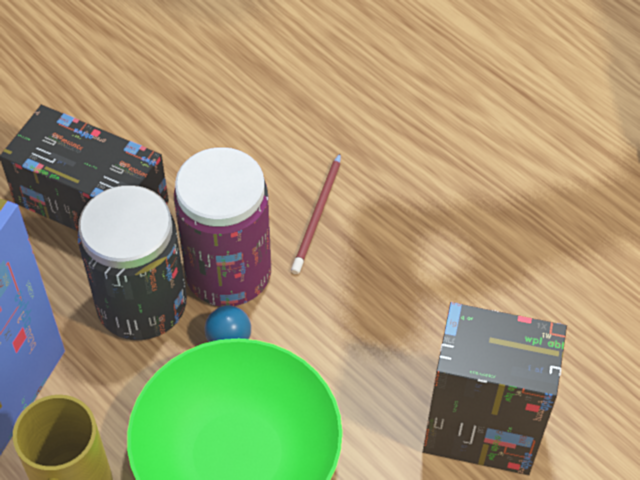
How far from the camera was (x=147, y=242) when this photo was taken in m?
1.089

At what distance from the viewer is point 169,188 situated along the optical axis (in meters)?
1.290

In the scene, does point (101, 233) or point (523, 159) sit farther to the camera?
point (523, 159)

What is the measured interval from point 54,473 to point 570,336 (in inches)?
19.20

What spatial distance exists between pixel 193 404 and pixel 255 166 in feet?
0.717

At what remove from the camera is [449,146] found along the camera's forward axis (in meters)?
1.322

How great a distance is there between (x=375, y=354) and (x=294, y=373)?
8.8 cm

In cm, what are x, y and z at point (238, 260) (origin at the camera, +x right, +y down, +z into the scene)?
(-7.2, 1.8, 114.6)

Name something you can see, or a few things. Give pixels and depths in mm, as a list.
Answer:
- jar (223, 226): 1105 mm
- ball (227, 324): 1155 mm

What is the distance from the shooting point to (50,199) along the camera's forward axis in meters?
1.233

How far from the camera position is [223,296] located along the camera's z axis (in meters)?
1.191

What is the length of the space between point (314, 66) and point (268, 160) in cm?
13.5

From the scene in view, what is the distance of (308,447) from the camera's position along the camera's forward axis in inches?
44.12

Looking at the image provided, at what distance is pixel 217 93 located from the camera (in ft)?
4.458

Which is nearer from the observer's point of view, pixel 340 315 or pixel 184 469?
pixel 184 469

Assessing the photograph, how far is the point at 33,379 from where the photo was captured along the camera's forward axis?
1138mm

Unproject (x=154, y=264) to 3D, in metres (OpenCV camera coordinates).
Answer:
(-0.141, 0.021, 1.099)

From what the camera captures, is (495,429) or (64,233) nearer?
(495,429)
